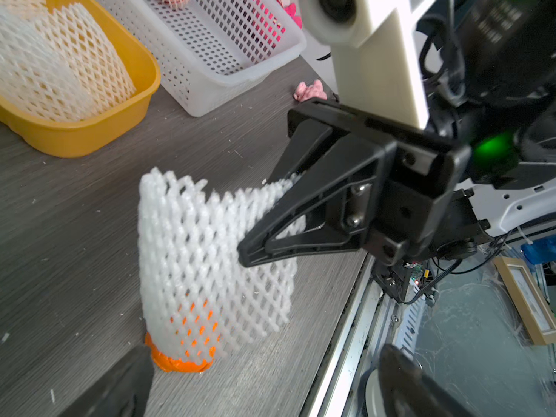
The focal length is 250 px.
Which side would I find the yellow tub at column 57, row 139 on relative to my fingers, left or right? Left
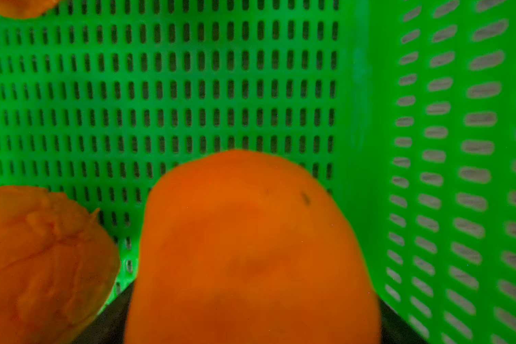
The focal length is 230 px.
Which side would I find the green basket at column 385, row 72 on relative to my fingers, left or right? Right
